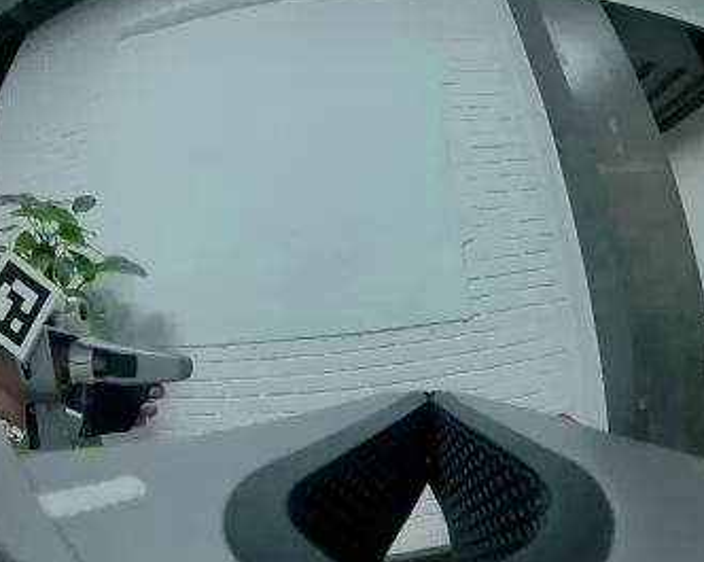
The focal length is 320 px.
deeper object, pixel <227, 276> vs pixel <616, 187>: Pixel <227, 276>
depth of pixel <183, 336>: 120.9 cm
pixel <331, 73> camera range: 118.7 cm
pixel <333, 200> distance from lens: 115.1 cm
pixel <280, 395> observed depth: 114.0 cm
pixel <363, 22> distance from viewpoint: 118.5 cm
